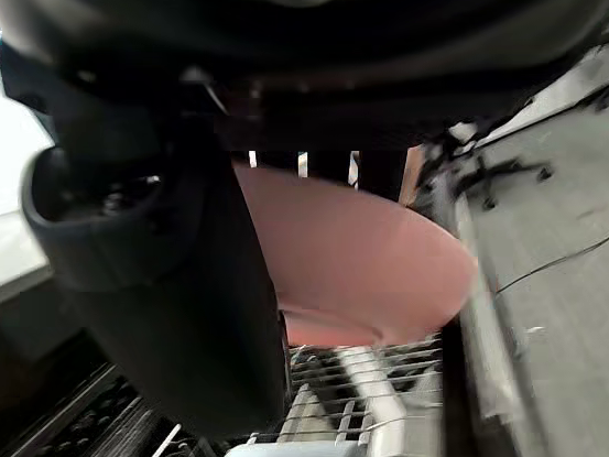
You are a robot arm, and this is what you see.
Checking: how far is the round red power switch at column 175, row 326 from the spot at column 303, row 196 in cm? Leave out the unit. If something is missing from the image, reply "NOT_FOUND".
NOT_FOUND
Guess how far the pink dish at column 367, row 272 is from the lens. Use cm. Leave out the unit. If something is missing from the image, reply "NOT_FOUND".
9.9
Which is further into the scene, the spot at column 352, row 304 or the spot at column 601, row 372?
spot at column 601, row 372
